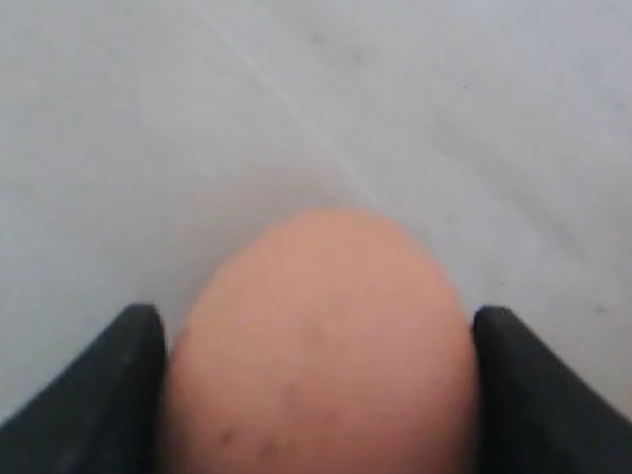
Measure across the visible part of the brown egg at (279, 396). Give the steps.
True size ≈ 3.7 cm
Endpoints: (165, 396), (476, 396)
Size in pixels = 476 - 165 = 311 px
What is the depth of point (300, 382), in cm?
8.8
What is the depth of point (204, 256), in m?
0.132
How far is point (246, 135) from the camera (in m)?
0.132
